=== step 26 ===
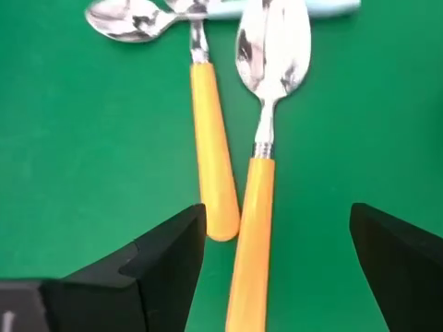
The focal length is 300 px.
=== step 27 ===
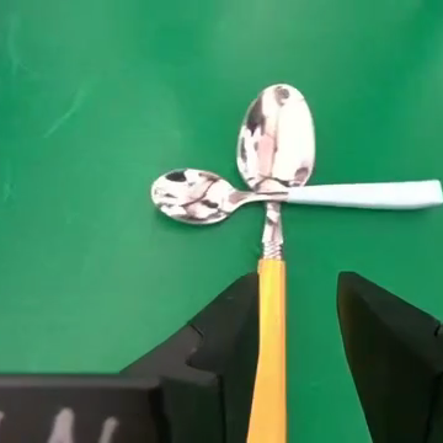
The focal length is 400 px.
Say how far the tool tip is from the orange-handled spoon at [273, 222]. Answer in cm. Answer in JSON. {"estimate_cm": 9.7}
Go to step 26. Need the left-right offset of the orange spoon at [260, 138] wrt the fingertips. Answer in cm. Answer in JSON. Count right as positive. {"right_cm": -0.6}
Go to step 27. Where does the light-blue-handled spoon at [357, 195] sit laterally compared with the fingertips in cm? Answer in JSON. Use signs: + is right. {"right_cm": 4.1}
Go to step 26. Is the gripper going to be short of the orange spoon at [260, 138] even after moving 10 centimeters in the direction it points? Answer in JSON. {"estimate": false}
